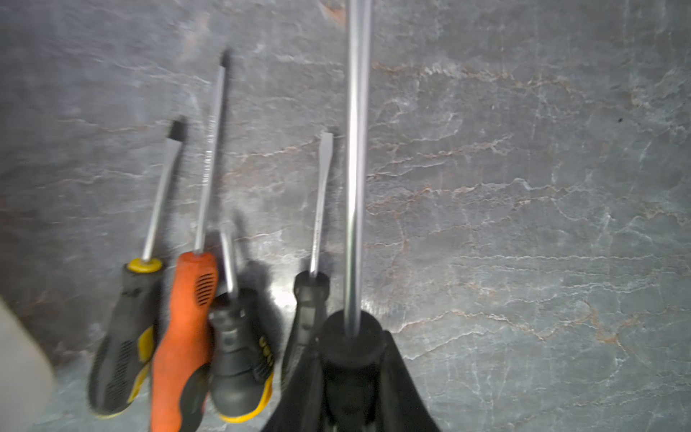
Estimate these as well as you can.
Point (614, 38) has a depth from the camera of 13.1 cm.
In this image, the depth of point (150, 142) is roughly 13.0 cm.
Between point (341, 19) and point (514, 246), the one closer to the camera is point (341, 19).
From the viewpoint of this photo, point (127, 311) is 12.7 cm away.
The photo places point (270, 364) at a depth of 13.8 cm.
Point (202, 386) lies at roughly 13.4 cm from the camera.
